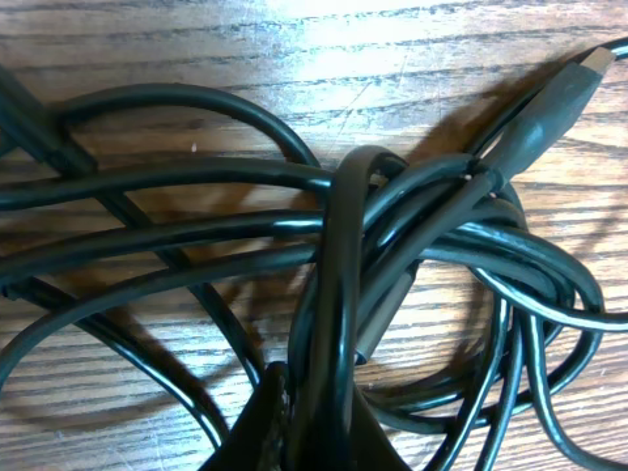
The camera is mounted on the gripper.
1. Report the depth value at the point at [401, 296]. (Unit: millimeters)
approximately 94 mm
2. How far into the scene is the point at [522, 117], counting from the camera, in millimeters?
approximately 98 mm
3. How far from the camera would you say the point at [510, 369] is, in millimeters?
approximately 114 mm
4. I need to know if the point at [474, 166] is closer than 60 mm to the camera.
no
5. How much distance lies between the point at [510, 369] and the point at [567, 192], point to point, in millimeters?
approximately 52 mm
